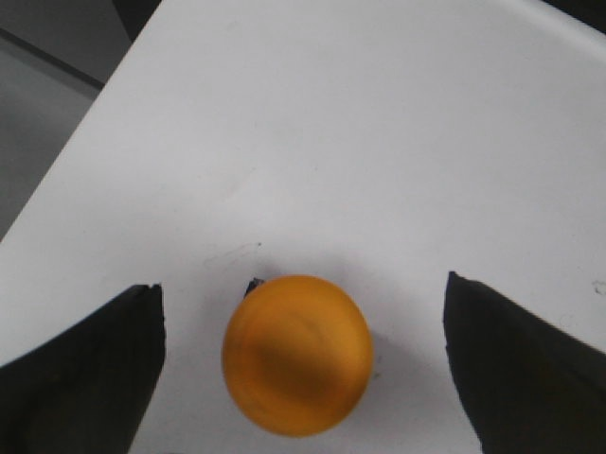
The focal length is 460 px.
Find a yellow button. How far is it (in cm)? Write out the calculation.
Pixel: (297, 342)
Endpoints: (271, 431), (322, 280)
Size in the image = sqrt((322 - 271)^2 + (431 - 280)^2) = 159 px
Real size: about 3.9 cm
Distance from the camera = focal length * real size / size in the image = 460 * 3.9 / 159 = 11.3 cm
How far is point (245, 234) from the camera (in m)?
0.195
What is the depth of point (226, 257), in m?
0.192
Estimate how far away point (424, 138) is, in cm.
21.3
